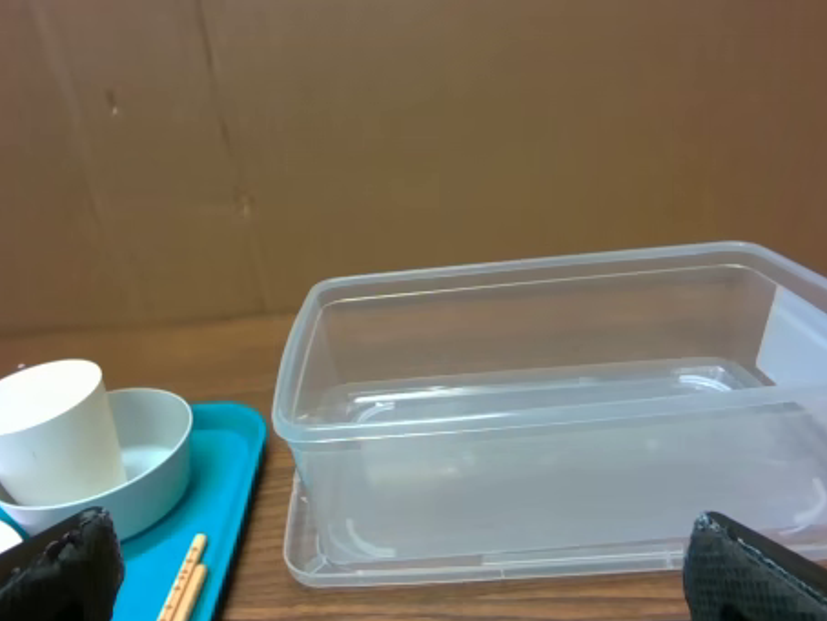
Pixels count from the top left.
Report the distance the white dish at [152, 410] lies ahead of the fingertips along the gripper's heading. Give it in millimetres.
Roughly 282 mm.

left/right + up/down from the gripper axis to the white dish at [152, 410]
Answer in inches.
It's 7.0 in left and 6.2 in down in the gripper's frame.

